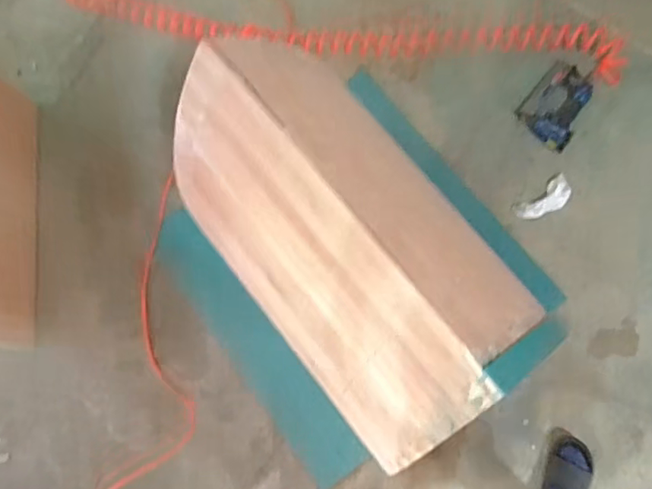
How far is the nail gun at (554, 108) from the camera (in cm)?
158.3
